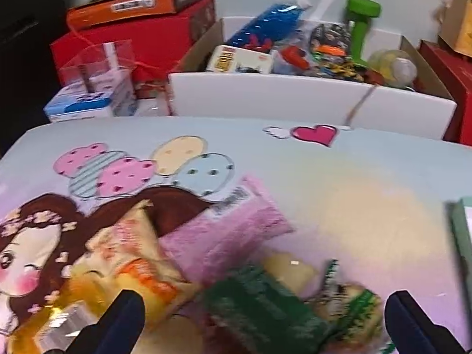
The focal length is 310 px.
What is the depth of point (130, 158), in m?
0.322
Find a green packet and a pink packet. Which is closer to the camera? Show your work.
Green packet: pixel (268, 318), depth ≈ 16.7 cm
Pink packet: pixel (227, 234), depth ≈ 22.1 cm
Depths: 16.7 < 22.1
Closer to the camera: green packet
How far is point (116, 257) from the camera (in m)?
0.193
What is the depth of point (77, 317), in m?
0.163
